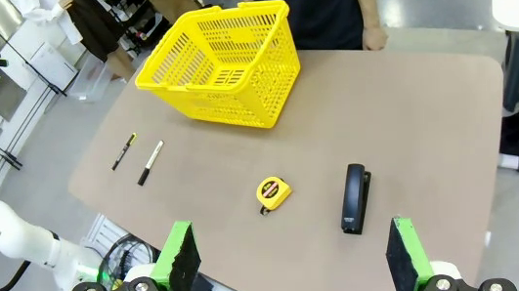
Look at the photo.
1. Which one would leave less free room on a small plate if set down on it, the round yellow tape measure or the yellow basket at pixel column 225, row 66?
the yellow basket
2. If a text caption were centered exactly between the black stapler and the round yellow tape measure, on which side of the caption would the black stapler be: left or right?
right
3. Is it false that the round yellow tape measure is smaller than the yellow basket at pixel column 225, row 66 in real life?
no
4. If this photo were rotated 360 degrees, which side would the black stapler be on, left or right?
right
